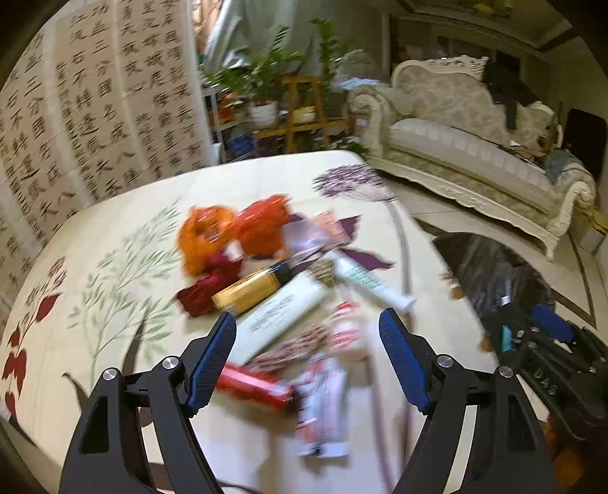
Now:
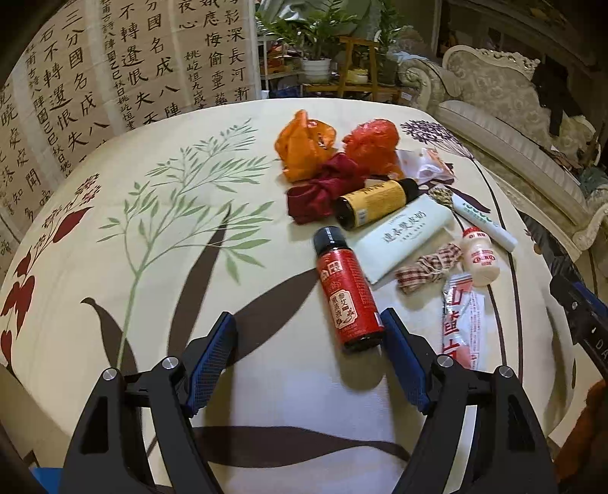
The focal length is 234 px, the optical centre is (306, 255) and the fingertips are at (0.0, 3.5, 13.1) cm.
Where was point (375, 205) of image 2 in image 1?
[242, 299]
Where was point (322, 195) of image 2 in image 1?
[201, 295]
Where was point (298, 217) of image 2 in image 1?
[190, 312]
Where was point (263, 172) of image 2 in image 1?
[176, 265]
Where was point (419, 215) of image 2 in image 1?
[287, 299]
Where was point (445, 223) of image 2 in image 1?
[319, 299]
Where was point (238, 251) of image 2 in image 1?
[151, 343]
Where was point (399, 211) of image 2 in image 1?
[271, 297]
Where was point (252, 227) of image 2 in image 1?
[161, 322]
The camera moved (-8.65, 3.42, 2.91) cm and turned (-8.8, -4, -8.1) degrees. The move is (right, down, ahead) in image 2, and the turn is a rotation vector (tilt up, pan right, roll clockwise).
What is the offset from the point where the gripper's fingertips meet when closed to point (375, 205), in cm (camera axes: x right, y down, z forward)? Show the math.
In image 1: (242, 299)
Lens distortion: small
With the camera's turn undone = (242, 299) rotated by (8.8, 4, 8.1) degrees = (257, 254)
Parallax in x = 257 - 375 = -118 px
Pixels from centre = 257 - 306 = -49 px
Depth = (focal length · move right - pixels from centre · move ahead) / parallax = (234 · (-8.65) - (-49) · 2.91) / (-118) = (-2024.1 - (-142.59)) / (-118) = -1881.51 / (-118) = 15.9 cm
Right of the camera ≈ 4.9 cm
Down from the camera ≈ -3.6 cm
Offset = (right, down, depth) - fingertips = (4.9, -3.6, 15.9) - (0.0, 3.5, 13.1) = (4.9, -7.1, 2.8) cm
Between the fingers? no
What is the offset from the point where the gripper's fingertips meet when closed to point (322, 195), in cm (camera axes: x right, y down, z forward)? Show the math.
In image 1: (201, 295)
Lens distortion: too large to triangulate
Estimated depth ≈ 15.5 cm
Right of the camera = (x - centre x) · depth / focal length = (322 - 306) · 15.5 / 234 = 1.1 cm
Down from the camera = (y - centre y) · depth / focal length = (195 - 255) · 15.5 / 234 = -4.0 cm
Offset = (right, down, depth) - fingertips = (1.1, -4.0, 15.5) - (0.0, 3.5, 13.1) = (1.1, -7.5, 2.4) cm
Between the fingers? no
